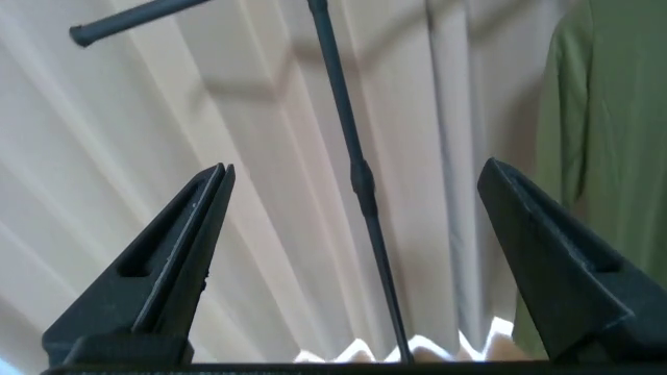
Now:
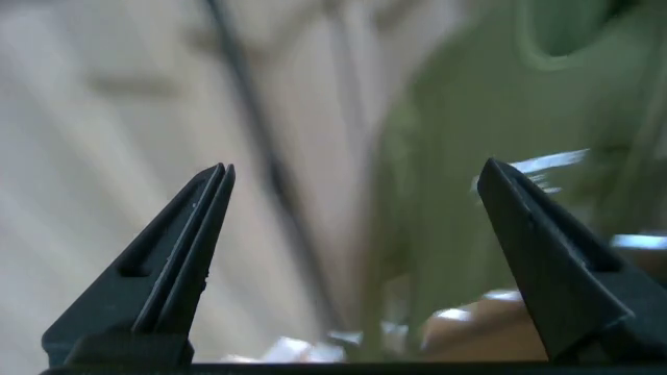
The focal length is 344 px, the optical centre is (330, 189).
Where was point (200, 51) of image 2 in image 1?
[300, 59]
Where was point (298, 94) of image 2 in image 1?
[387, 100]
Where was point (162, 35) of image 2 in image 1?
[267, 44]
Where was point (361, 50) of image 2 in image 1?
[455, 57]
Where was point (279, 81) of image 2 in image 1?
[369, 87]
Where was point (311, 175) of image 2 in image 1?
[392, 180]
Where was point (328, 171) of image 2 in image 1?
[410, 177]
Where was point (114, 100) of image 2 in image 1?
[222, 102]
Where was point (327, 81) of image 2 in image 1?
[417, 88]
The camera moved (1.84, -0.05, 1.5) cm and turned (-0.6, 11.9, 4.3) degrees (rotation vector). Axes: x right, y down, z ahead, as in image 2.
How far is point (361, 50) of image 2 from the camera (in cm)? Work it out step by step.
Same point in image 1: (455, 57)
Lens distortion: small
Corrected for the turn = (455, 57) rotated by (0.6, -11.9, -4.3) degrees = (369, 53)
Parallax in x = 369 − 361 = 8 px, too small to triangulate
Depth by eye ≈ 55.9 cm
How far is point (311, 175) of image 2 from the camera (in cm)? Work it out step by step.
Same point in image 1: (392, 180)
Lens distortion: small
Corrected for the turn = (392, 180) rotated by (0.6, -11.9, -4.3) degrees = (319, 175)
Parallax in x = 319 − 311 = 8 px, too small to triangulate
Depth by eye ≈ 75.8 cm
